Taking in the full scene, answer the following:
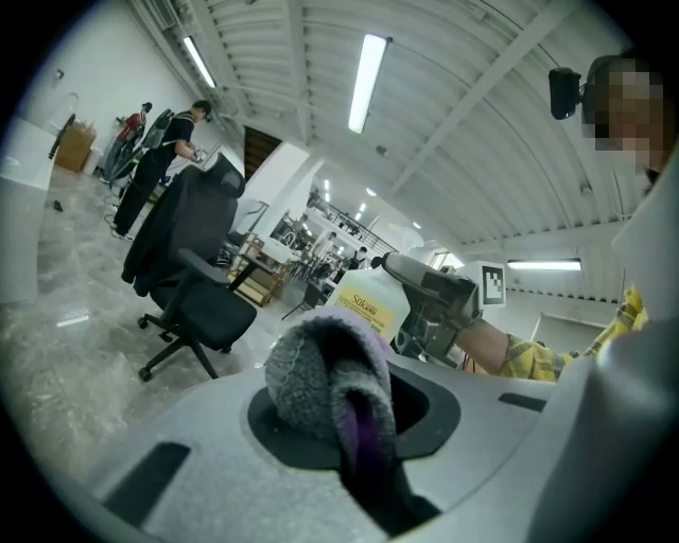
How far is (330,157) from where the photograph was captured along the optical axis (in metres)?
2.673

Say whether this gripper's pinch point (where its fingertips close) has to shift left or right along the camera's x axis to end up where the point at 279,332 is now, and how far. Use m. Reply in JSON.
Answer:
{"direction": "left", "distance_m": 0.787}

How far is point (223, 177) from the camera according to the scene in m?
0.668

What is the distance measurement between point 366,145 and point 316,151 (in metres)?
1.018

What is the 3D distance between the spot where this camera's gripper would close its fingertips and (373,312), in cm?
4.0

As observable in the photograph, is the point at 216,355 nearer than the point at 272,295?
Yes

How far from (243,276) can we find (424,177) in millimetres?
2659

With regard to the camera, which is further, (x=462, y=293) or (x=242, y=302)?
(x=242, y=302)

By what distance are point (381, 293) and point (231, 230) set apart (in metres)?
3.695

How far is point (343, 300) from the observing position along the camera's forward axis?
5.85 inches

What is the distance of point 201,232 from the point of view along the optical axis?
672 mm

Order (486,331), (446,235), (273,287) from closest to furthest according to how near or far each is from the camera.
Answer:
1. (486,331)
2. (273,287)
3. (446,235)

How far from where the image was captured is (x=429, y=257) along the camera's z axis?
185.63 inches

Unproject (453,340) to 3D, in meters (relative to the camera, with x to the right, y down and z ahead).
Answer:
(0.151, 0.097, 0.191)

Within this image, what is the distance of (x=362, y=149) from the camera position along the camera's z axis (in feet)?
7.754

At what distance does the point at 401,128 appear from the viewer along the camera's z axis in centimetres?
161.3

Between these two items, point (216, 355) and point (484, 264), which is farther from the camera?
point (216, 355)

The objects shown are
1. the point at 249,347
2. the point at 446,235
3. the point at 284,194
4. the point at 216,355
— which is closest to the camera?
the point at 216,355

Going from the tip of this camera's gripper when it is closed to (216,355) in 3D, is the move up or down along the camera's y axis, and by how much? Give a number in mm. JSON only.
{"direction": "down", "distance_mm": 567}

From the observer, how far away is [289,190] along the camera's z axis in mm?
2576

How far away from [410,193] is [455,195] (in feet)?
2.921

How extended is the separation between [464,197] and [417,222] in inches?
40.79

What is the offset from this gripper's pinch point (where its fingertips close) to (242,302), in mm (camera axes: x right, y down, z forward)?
(-697, 153, 843)

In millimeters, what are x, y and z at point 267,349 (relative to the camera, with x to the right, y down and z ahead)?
(-745, 743, 1360)

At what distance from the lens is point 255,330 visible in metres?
1.496

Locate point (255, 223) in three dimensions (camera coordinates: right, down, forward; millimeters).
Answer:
(-1847, -992, 2944)

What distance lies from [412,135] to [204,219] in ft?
7.830
